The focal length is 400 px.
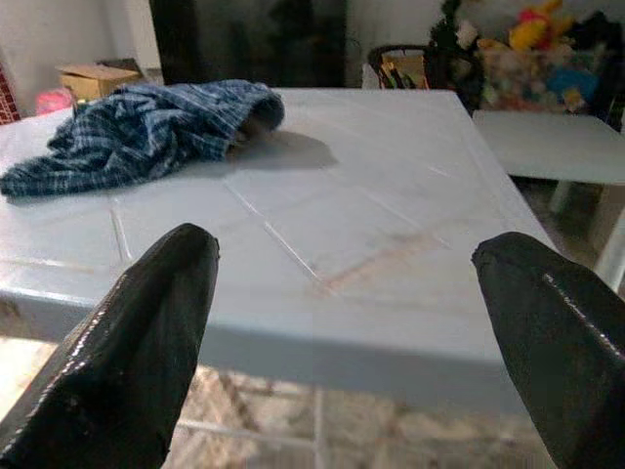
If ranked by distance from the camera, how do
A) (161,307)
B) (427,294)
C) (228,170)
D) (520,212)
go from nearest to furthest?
(161,307) → (427,294) → (520,212) → (228,170)

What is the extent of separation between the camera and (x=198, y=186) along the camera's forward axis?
1.388 ft

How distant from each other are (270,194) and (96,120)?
9.26 inches

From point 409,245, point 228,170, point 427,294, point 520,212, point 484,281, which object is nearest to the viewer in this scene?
point 484,281

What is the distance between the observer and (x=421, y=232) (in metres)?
0.353

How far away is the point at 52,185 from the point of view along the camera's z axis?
0.396 meters

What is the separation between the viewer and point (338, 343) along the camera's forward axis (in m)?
0.240

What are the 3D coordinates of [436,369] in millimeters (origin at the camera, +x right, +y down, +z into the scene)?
(72, 81, 228)

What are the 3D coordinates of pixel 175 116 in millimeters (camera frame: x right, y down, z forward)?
(-152, -127, 445)

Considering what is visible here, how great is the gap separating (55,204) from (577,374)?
436 mm

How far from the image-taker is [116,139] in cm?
46.6

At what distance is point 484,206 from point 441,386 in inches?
9.19

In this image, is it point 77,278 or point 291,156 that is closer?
point 77,278

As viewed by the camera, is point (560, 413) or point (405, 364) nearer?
point (560, 413)

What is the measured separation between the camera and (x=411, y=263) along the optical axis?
1.026 feet

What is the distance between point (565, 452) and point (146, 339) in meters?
0.075

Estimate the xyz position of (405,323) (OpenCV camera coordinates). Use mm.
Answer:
(61, 61, 256)

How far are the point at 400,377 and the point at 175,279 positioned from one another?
0.622ft

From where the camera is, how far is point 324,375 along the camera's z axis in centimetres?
23.7

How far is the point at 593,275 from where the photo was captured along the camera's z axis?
0.241 ft

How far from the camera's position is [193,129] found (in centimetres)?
45.5

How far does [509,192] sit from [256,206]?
0.899ft

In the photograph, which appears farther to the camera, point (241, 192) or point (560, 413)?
point (241, 192)
